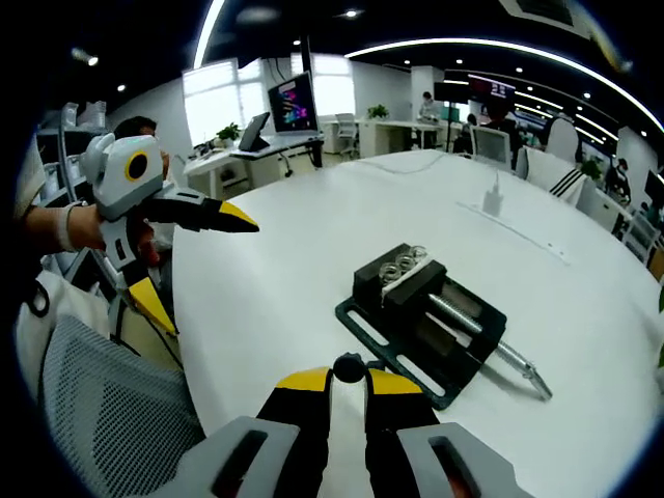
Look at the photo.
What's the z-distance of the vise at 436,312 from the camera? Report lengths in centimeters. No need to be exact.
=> 19
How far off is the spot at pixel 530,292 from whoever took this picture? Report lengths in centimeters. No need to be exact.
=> 23
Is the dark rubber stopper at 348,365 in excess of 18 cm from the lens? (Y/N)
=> N
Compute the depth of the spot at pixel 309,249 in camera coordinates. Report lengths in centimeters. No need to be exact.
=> 33
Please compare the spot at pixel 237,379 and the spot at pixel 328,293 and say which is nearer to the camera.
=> spot at pixel 237,379
